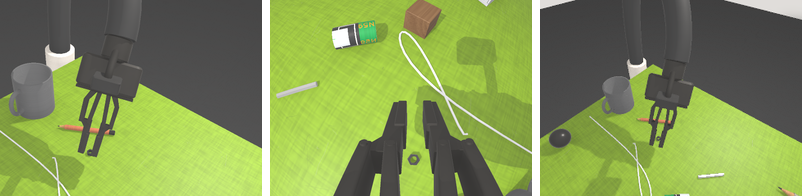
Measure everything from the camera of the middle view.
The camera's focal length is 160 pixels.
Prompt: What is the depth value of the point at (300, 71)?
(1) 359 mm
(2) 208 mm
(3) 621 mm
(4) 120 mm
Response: 2

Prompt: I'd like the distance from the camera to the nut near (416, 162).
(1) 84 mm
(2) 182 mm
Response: 2

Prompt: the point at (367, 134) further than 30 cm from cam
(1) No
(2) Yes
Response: 1

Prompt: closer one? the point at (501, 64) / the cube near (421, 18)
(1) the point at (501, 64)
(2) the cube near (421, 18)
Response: 2

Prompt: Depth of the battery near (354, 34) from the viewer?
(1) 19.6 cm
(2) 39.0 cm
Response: 1

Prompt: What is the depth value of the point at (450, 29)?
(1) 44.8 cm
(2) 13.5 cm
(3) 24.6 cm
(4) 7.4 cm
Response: 3

